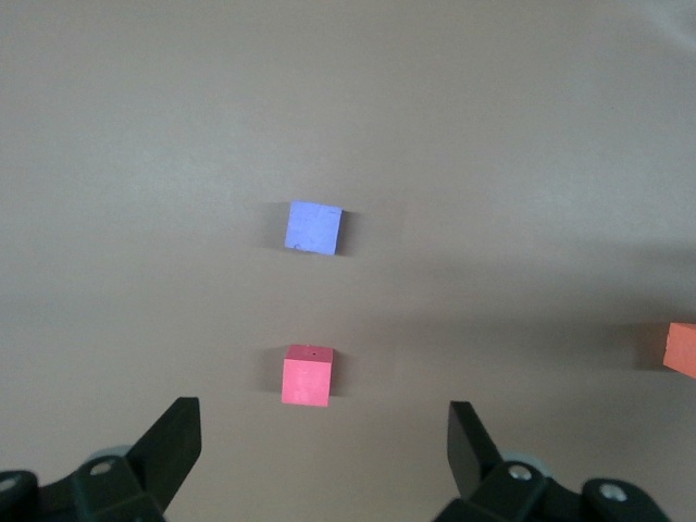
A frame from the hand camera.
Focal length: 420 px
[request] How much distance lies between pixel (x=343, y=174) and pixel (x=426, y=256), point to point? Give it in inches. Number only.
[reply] 6.2
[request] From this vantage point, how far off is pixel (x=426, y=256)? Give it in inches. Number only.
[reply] 22.7
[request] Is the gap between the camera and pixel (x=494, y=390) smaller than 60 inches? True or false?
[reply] True.
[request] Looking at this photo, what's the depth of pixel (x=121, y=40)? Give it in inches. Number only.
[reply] 21.2
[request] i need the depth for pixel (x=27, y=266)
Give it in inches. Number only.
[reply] 22.4
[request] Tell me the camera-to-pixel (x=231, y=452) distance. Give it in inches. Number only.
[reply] 23.8
